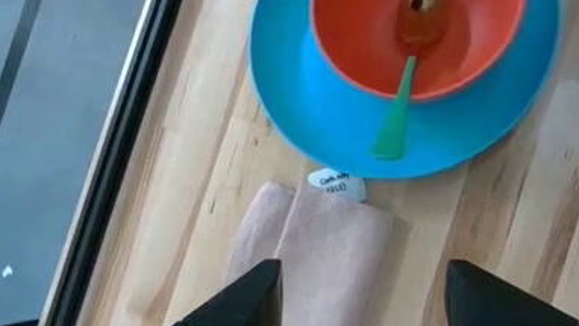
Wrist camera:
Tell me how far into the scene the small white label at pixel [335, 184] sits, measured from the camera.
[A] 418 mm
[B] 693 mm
A
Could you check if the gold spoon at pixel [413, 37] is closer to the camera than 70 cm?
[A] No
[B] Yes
B
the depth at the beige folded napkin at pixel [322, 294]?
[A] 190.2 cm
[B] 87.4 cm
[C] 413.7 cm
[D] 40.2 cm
D
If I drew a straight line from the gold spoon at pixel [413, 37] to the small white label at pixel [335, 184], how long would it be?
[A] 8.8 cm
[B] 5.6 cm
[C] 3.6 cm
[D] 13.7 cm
D
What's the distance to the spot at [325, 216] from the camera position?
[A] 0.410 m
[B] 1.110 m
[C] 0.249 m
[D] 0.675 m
A
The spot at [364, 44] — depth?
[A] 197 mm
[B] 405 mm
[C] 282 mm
B
